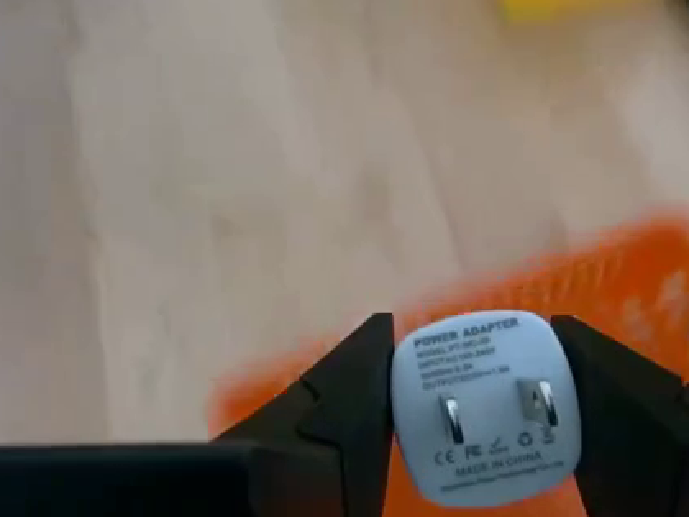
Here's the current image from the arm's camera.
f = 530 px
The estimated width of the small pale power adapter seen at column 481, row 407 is 3.1 centimetres.
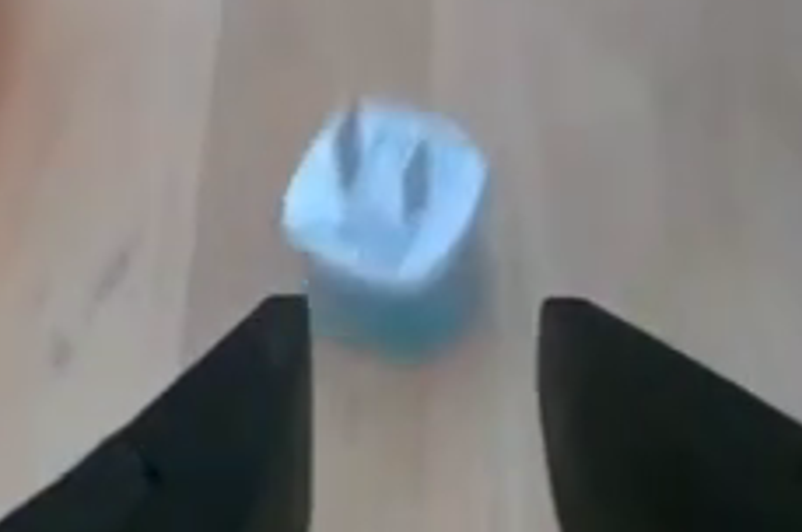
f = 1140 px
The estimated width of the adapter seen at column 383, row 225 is 3.2 centimetres.
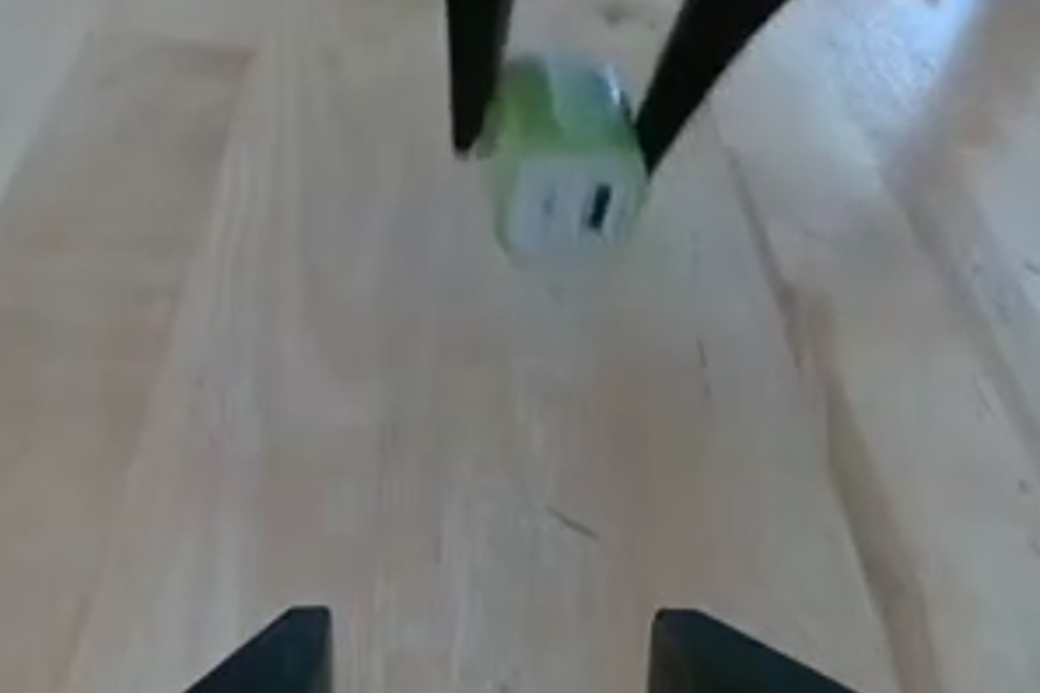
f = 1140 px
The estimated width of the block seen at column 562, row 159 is 3.1 centimetres.
